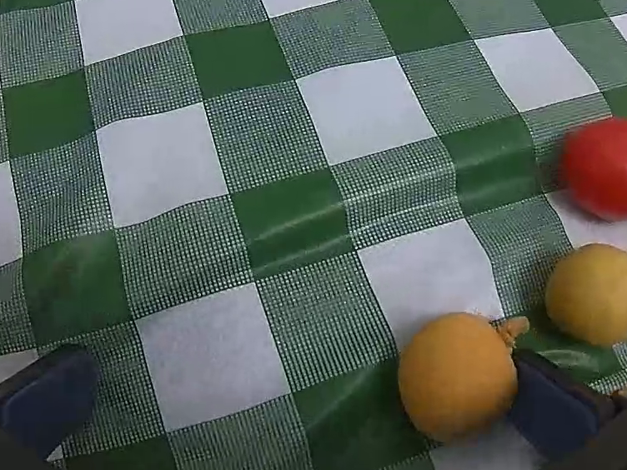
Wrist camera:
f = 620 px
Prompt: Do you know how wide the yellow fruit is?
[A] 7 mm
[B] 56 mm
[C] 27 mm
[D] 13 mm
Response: [C]

